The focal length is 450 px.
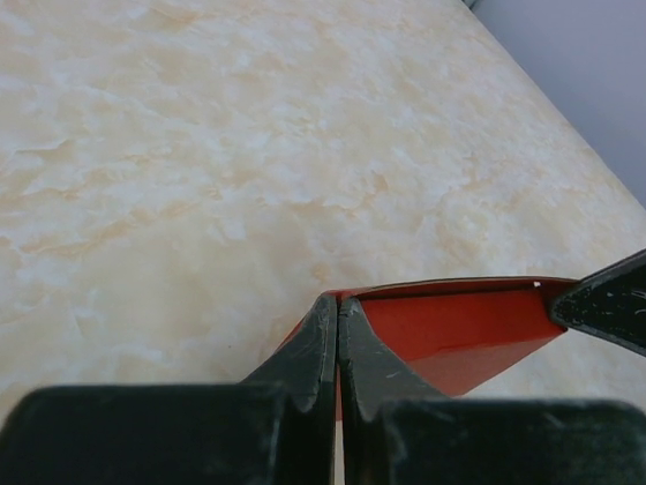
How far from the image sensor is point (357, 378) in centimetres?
8.1

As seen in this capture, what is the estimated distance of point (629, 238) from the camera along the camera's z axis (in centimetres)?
49.1

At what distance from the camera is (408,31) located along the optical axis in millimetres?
564

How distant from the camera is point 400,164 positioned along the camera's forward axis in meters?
0.377

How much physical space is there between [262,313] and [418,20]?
20.55 inches

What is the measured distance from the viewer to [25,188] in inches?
8.69

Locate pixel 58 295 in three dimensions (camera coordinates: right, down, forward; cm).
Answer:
(-11.6, 2.3, 19.8)

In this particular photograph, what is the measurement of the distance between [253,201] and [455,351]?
0.529 feet

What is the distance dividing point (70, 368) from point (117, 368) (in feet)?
0.056

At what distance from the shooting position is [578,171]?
0.541 meters

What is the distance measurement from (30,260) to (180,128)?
125 millimetres

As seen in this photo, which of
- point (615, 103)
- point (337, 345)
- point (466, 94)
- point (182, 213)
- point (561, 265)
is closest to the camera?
point (337, 345)

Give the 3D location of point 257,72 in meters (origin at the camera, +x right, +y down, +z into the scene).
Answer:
(-0.052, -0.136, 0.364)

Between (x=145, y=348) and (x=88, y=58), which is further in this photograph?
(x=88, y=58)

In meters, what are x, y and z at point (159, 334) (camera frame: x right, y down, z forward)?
(-0.075, 0.042, 0.207)

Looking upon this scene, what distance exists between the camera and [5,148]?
9.01 inches

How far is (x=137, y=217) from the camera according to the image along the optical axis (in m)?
0.238

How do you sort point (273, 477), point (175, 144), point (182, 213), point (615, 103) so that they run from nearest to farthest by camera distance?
point (273, 477) < point (182, 213) < point (175, 144) < point (615, 103)

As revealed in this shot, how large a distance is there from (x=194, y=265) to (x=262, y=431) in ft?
0.695

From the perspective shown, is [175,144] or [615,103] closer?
[175,144]

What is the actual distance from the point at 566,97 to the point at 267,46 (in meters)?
0.523

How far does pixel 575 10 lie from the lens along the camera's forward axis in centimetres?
66.8

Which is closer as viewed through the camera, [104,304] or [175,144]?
[104,304]
